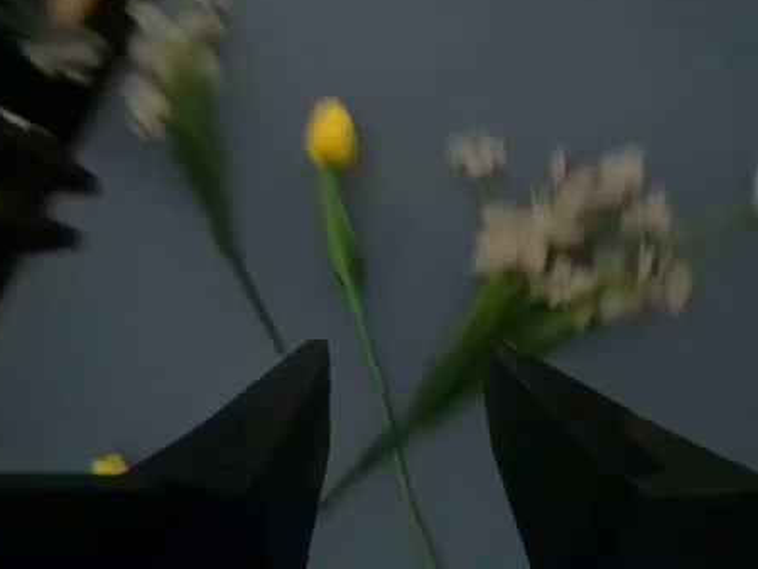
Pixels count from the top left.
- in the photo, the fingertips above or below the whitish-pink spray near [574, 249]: below
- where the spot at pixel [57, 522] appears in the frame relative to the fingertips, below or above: below
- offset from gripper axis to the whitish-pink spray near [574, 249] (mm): right 108, down 40
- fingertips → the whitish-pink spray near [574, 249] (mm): 223
